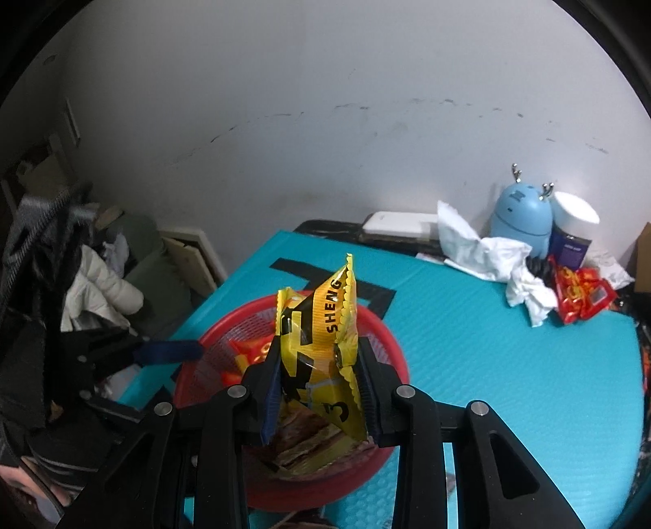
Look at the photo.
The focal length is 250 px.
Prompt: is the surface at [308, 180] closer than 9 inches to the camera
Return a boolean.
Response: false

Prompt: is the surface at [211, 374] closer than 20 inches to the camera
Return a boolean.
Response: true

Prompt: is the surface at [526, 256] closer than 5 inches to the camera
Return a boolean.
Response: false

